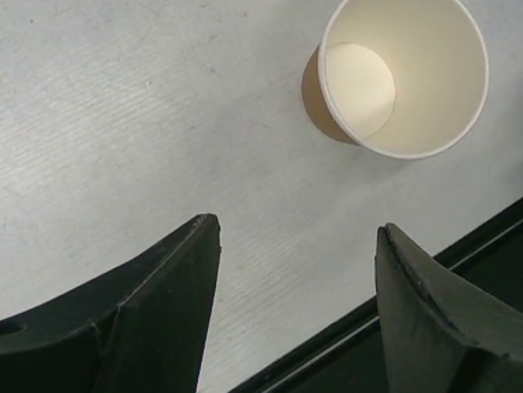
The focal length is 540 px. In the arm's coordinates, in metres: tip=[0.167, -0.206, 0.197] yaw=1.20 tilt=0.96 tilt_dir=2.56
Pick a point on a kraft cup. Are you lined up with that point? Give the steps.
Kraft cup: at (394, 83)
Going straight down, the gripper lands at: (223, 209)
Error right in the image ≈ 0.105 m
Error up in the image ≈ 0.080 m
Image right, in the arm's axes = (cos(yaw), sin(yaw)) = (cos(1.20), sin(1.20)) = (0.362, 0.932)
Image up, in the arm's axes = (-sin(yaw), cos(yaw)) = (-0.932, 0.362)
Move = error right * image right + error up * image up = 0.105 * (0.362, 0.932) + 0.080 * (-0.932, 0.362) = (-0.037, 0.127) m
Goal = tip + move = (0.167, -0.206) + (-0.037, 0.127) = (0.130, -0.079) m
Distance to move = sqrt((-0.037)^2 + 0.127^2) = 0.132 m
Lined up (within 0.02 m)? 0.132 >= 0.02, so no
